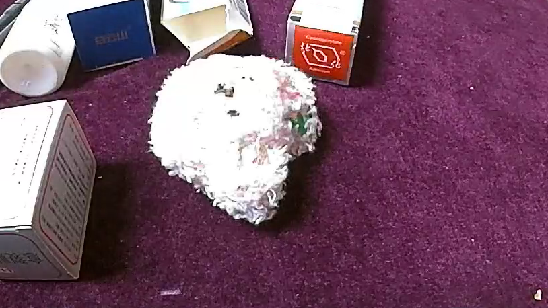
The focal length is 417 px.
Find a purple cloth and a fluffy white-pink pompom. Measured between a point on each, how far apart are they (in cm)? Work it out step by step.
Purple cloth: pixel (413, 193), depth ≈ 13.7 cm
Fluffy white-pink pompom: pixel (235, 132), depth ≈ 11.8 cm
Difference across the image ≈ 6.3 cm
Depth difference = 13.7 - 11.8 = 1.9 cm
Straight-line distance = √(difference across the image² + depth difference²) = √(6.3² + 1.9²) = 6.6 cm
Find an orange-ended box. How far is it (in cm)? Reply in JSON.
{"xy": [332, 15], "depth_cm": 14.9}
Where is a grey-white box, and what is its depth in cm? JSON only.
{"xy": [23, 193], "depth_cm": 9.7}
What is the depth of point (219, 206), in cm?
12.3
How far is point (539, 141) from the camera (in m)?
0.15
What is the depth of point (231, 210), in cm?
12.1
